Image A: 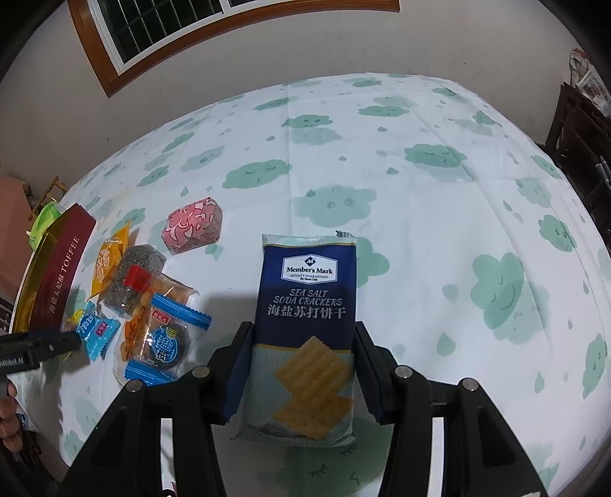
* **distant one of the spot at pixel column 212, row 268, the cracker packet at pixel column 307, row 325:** The spot at pixel column 212, row 268
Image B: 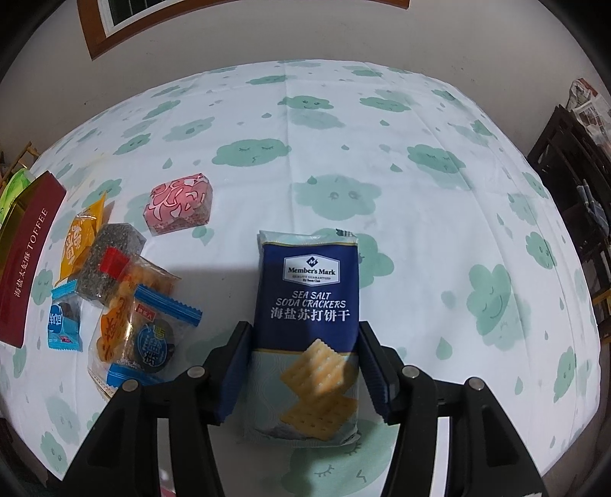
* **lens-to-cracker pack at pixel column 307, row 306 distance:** 11.0 cm
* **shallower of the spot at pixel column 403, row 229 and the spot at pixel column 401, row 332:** The spot at pixel column 401, row 332
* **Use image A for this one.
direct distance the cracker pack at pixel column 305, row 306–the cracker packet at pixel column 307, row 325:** 0.9 cm
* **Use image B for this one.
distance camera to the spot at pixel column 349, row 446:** 9.4 cm
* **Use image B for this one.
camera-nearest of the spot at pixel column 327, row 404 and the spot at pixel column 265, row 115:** The spot at pixel column 327, row 404
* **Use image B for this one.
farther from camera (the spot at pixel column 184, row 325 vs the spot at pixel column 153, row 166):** The spot at pixel column 153, row 166
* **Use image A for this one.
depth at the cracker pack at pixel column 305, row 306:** 10.6 cm
